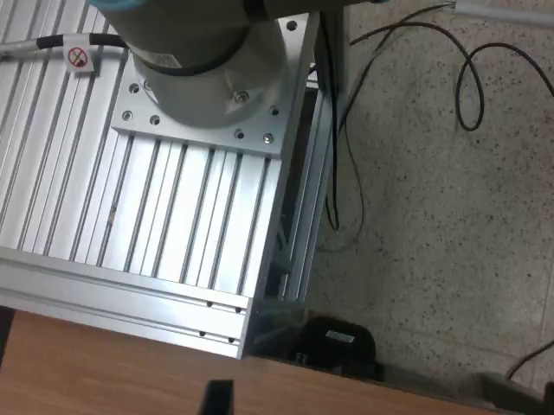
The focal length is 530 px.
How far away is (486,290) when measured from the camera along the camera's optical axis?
49.00 inches

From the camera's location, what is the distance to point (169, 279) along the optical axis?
1.754ft

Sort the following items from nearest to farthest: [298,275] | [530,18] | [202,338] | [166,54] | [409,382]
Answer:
1. [166,54]
2. [202,338]
3. [298,275]
4. [409,382]
5. [530,18]

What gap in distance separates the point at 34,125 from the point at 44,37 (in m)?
0.096

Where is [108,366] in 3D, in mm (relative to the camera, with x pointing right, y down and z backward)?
(-182, 171, -581)

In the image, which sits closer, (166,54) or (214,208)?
(166,54)

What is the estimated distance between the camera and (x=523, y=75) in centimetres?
131.5

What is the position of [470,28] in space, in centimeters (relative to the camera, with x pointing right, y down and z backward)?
(49.5, -46.2, -136.2)

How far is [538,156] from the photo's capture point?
1282 millimetres

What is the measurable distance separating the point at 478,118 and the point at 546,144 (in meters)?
0.170

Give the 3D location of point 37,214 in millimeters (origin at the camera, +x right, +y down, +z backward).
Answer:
(-254, 6, -568)

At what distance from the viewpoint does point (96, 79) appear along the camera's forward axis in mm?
587

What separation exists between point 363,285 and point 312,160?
33.5 cm

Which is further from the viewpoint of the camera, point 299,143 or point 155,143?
point 299,143

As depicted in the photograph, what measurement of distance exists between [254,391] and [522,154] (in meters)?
1.008

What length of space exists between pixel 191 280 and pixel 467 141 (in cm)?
97.8

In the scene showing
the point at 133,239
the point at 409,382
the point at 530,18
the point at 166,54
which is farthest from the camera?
the point at 530,18

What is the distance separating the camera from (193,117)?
52.6cm

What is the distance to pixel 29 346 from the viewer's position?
596 millimetres

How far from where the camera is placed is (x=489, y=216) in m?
1.272

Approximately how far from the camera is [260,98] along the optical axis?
1.732ft

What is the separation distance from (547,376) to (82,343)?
1047 mm
